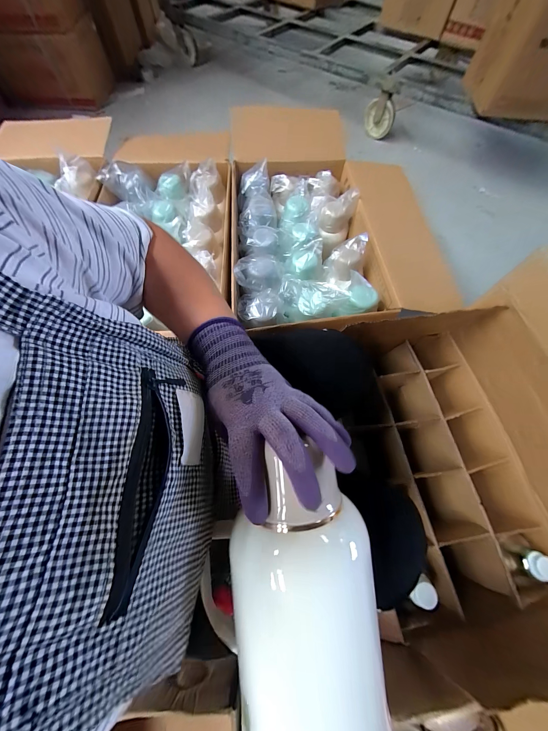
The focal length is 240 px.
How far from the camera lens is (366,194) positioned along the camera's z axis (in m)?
0.872

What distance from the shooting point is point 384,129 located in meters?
1.360

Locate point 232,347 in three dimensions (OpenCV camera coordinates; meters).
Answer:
(-0.044, -0.019, 0.259)

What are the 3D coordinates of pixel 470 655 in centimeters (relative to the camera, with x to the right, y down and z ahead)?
(29.1, 42.8, 36.5)

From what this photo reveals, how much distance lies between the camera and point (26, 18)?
3.943 feet

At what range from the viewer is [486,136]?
3.972 feet

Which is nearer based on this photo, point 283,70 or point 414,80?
point 414,80

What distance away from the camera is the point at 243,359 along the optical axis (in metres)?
0.253

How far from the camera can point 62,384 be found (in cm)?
14.9

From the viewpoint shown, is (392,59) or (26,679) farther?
(392,59)

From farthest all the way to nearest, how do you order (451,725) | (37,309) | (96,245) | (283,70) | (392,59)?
(283,70) → (392,59) → (451,725) → (96,245) → (37,309)

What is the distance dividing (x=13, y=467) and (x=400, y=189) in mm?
1117

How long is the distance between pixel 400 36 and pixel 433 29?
1.368ft

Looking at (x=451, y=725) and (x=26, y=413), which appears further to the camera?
(x=451, y=725)

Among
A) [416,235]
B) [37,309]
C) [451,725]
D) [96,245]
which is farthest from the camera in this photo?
[416,235]

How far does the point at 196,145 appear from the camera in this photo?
3.035ft

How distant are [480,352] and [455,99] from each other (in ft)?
4.468

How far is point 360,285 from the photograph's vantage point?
2.083 ft

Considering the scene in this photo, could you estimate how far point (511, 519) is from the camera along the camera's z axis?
0.574 m

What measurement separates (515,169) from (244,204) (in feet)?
4.983

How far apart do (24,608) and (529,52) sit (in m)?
1.857

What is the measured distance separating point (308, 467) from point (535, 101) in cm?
186.3

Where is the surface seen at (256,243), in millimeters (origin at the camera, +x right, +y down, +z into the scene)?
(-52, -367, 723)
